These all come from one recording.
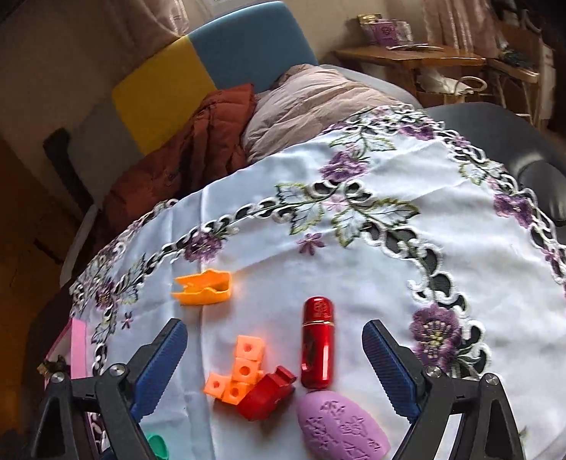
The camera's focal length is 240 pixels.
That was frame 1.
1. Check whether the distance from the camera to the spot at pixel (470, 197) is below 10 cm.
nope
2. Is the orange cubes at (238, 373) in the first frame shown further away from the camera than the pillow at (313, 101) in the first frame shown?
nope
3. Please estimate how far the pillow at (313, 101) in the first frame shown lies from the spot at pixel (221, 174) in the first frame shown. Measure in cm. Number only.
27.7
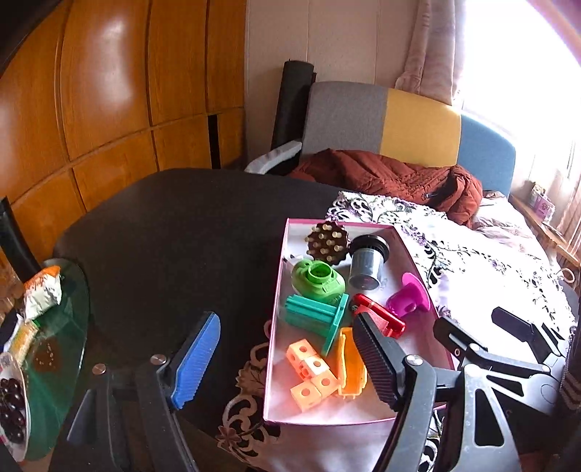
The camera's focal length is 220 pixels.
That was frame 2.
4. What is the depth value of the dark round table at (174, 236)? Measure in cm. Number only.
38.3
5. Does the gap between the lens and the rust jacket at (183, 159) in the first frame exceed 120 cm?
nope
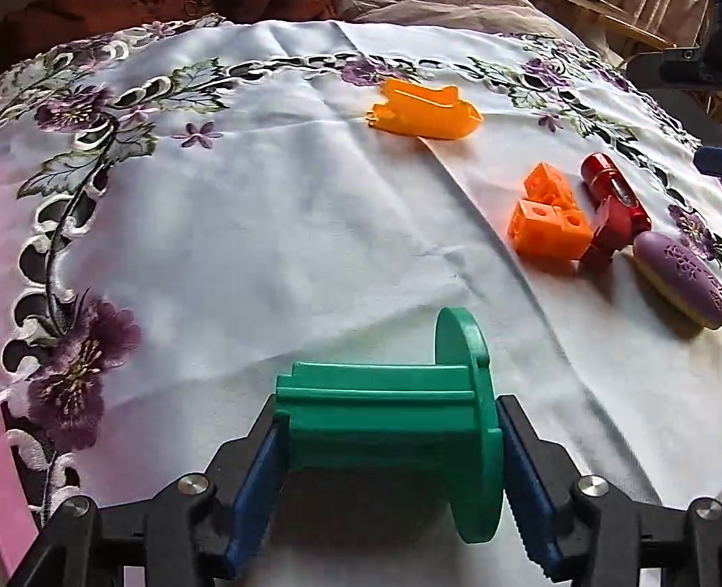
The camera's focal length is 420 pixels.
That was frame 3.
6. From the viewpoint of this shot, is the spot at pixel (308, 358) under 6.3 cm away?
nope
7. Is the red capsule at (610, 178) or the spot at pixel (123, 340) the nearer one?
spot at pixel (123, 340)
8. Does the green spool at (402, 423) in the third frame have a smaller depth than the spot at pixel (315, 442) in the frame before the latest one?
yep
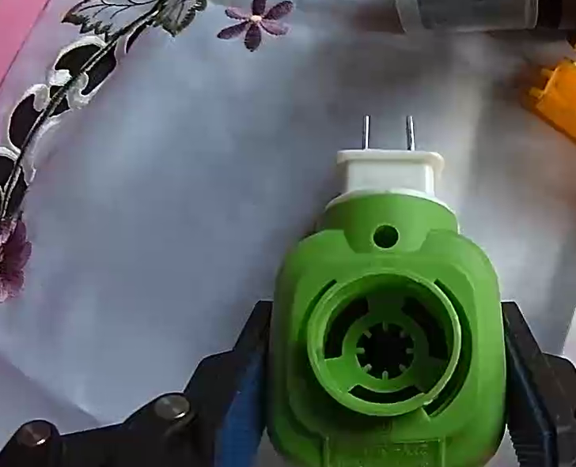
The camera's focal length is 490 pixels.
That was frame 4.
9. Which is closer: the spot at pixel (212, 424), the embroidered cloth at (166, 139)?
spot at pixel (212, 424)
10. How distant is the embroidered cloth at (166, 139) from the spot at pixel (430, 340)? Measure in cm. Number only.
11.3
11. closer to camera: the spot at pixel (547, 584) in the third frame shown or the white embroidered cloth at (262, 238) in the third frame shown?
spot at pixel (547, 584) in the third frame shown
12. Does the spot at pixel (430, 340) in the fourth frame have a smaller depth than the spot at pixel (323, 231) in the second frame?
yep
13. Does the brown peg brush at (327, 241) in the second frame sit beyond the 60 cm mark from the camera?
nope
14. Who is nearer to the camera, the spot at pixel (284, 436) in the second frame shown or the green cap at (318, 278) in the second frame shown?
spot at pixel (284, 436) in the second frame shown
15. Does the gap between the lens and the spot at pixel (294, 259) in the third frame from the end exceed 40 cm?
nope
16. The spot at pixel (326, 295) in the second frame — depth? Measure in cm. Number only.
23.8
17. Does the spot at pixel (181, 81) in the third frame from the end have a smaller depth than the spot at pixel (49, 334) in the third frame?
nope
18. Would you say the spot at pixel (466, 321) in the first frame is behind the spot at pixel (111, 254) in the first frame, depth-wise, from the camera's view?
nope
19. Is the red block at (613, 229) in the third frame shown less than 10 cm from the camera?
nope
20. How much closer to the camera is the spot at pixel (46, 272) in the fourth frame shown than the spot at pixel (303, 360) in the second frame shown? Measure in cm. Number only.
3.2
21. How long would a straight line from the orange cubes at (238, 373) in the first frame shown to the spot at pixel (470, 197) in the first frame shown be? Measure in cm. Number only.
29.1
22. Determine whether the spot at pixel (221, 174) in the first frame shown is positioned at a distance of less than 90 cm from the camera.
yep
